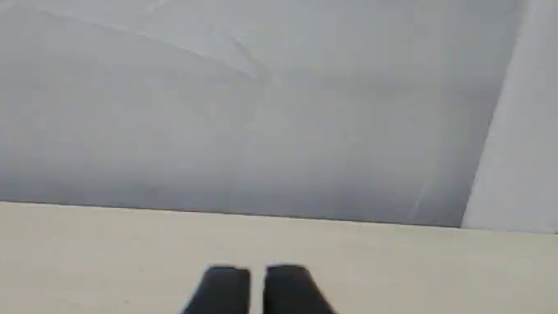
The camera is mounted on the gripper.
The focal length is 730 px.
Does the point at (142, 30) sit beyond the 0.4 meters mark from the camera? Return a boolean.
true
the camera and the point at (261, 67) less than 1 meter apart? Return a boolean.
true
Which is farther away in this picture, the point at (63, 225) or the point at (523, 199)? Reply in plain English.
The farther one is the point at (523, 199).
